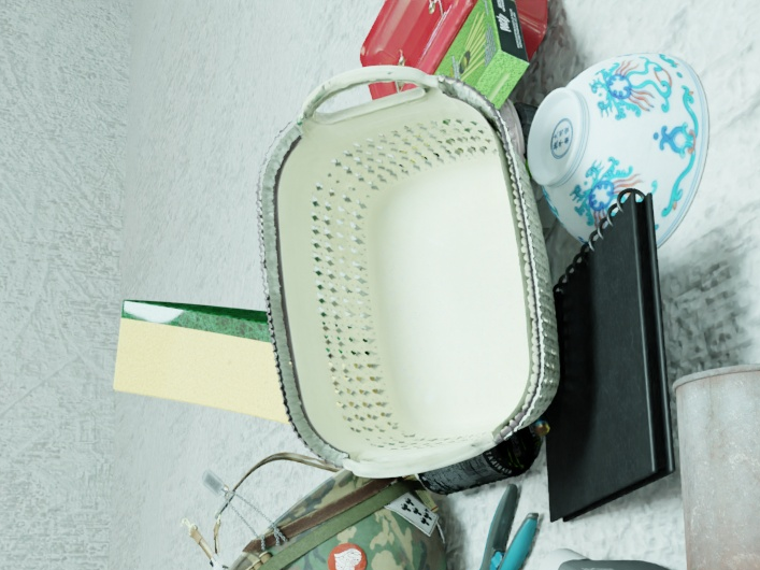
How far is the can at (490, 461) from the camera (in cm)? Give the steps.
Edge pixels: (423, 484), (548, 428)
Actual size parallel to the image plane ≈ 11.3 cm
Apparent size = √((548 − 423)² + (484 − 428)²) = 137 px
Focal length ≈ 990 px
Distance from the camera = focal length × actual size ÷ apparent size = 990 × 11.3 ÷ 137 = 81.7 cm
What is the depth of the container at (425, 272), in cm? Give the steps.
Edge pixels: (407, 67), (407, 476)
Actual size parallel to the image plane ≈ 27.5 cm
Apparent size = 476 − 67 = 409 px
Distance from the camera = focal length × actual size ÷ apparent size = 990 × 27.5 ÷ 409 = 66.6 cm
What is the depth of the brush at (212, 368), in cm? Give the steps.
Edge pixels: (115, 349), (278, 374)
Actual size parallel to the image plane ≈ 14.3 cm
Apparent size = √((278 − 115)² + (374 − 349)²) = 165 px
Distance from the camera = focal length × actual size ÷ apparent size = 990 × 14.3 ÷ 165 = 85.8 cm
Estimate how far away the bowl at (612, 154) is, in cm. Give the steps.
Edge pixels: (658, 54), (658, 247)
Actual size parallel to the image plane ≈ 13.2 cm
Apparent size = 247 − 54 = 193 px
Distance from the camera = focal length × actual size ÷ apparent size = 990 × 13.2 ÷ 193 = 67.7 cm
